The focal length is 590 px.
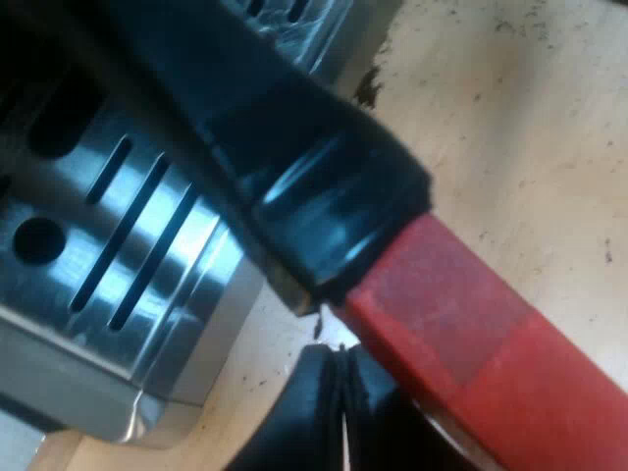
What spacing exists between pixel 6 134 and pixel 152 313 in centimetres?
9.0

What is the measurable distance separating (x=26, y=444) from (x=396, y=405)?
6.81 inches

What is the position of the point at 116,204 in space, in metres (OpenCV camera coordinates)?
(-0.077, -0.017, 0.225)

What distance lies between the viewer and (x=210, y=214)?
0.23 m

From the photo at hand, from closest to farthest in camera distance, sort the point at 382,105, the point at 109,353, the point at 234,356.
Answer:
the point at 109,353, the point at 234,356, the point at 382,105

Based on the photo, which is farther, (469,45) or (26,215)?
(469,45)

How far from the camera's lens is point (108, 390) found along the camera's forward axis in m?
0.21

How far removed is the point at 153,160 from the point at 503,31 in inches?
8.15

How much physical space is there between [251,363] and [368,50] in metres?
0.17

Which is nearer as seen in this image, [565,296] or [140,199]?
[140,199]

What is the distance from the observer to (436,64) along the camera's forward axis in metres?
0.32

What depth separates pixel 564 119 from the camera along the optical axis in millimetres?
316

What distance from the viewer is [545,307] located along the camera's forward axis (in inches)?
11.44

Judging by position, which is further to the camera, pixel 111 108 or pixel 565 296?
pixel 565 296

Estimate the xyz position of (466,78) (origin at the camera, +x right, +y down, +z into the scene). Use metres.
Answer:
(0.077, -0.091, 0.317)

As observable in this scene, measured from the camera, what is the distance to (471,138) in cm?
30.9

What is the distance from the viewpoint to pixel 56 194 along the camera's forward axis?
0.23m

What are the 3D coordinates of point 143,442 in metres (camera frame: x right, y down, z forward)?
(-0.066, 0.071, 0.222)

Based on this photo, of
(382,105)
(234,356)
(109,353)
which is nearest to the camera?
(109,353)

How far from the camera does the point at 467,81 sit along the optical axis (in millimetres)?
316

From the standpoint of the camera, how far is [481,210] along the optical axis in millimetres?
300

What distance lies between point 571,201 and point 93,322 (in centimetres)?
23.3

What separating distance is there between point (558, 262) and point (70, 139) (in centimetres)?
22.9
